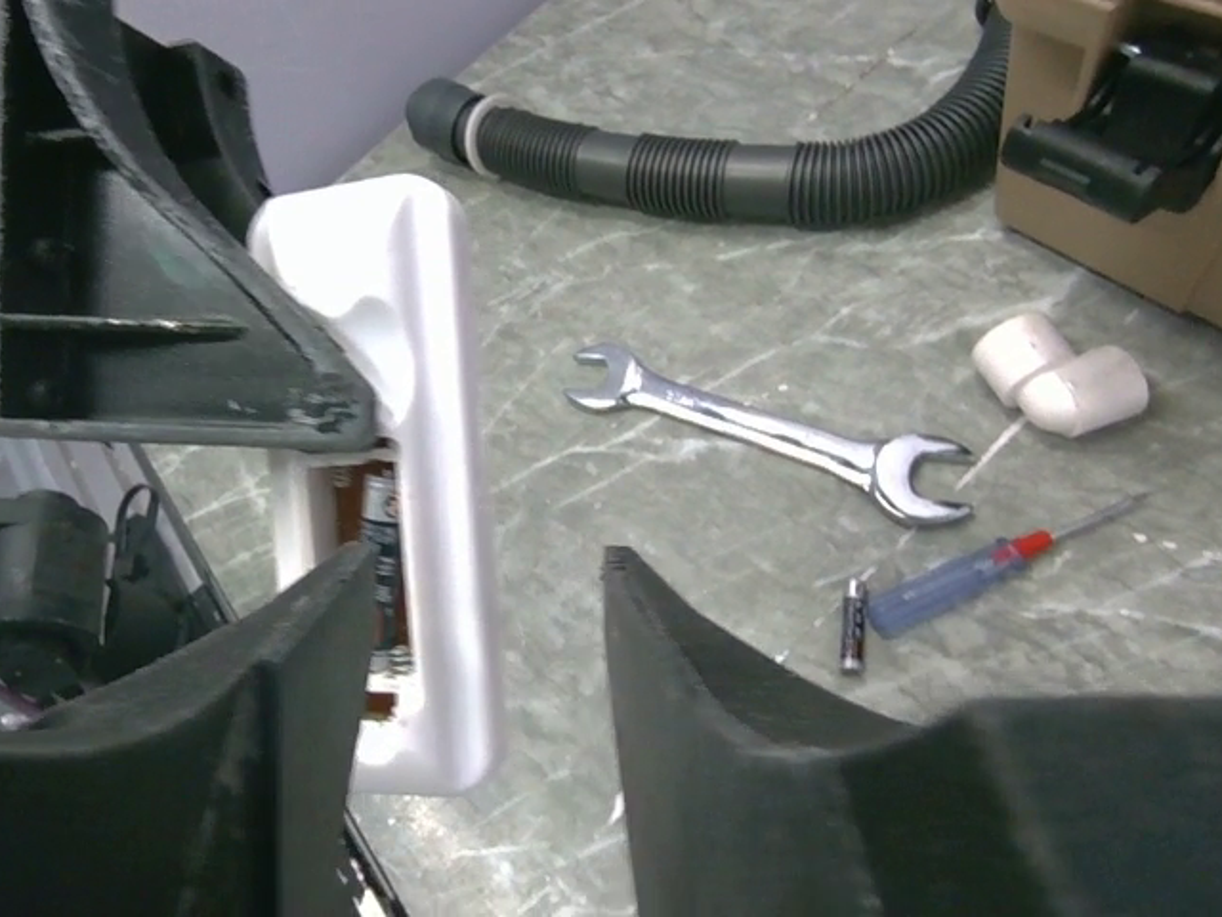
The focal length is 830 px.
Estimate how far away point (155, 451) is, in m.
0.599
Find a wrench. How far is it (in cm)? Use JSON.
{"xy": [875, 467], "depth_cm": 40.6}
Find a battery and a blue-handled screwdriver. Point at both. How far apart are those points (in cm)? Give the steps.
Battery: pixel (854, 606), depth: about 38.1 cm
Blue-handled screwdriver: pixel (938, 591), depth: about 36.7 cm
Difference across the image: about 3.3 cm
Depth difference = 38.1 - 36.7 = 1.4 cm
Straight-line distance = sqrt(difference across the image^2 + depth difference^2) = sqrt(3.3^2 + 1.4^2) = 3.6 cm
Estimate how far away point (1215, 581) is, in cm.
34.3
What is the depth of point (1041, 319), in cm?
38.3
